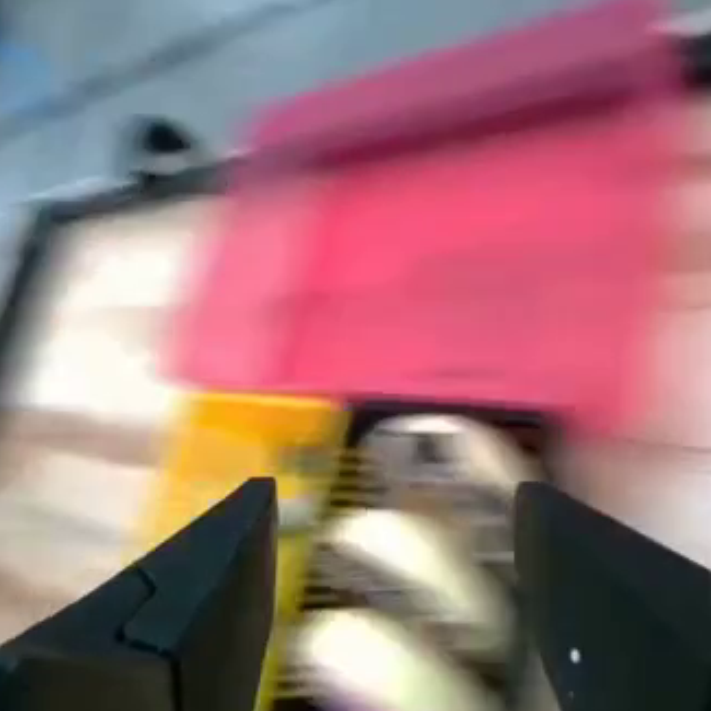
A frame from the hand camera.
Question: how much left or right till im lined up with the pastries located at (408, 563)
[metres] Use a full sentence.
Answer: The side-to-side move that centers the gripper on the pastries located at (408, 563) is 0.017 metres right.

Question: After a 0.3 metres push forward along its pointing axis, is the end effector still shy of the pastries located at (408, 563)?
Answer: no

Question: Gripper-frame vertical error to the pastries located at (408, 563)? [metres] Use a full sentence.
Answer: In the gripper's frame, the pastries located at (408, 563) sits relative to its pointing line, up or down, at 0.099 metres down.

